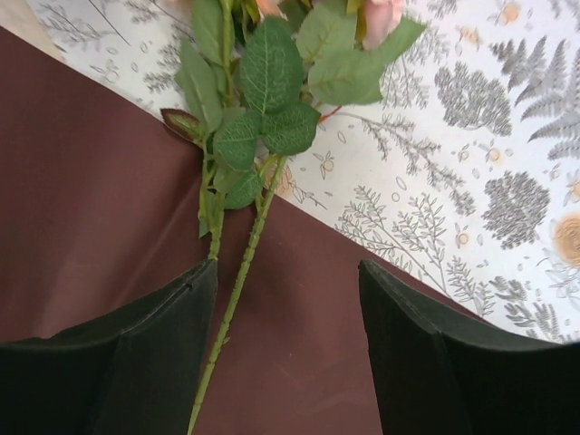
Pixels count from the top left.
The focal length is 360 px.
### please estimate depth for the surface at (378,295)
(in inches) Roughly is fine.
The depth is 4 inches.

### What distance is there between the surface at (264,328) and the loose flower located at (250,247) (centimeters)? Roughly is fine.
Roughly 6 centimeters in a straight line.

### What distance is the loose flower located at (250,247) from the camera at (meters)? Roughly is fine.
About 0.22 meters from the camera.

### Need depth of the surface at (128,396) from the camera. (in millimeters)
The depth is 68 millimeters.

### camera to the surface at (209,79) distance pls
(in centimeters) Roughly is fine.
About 21 centimeters from the camera.

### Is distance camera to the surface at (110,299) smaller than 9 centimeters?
No

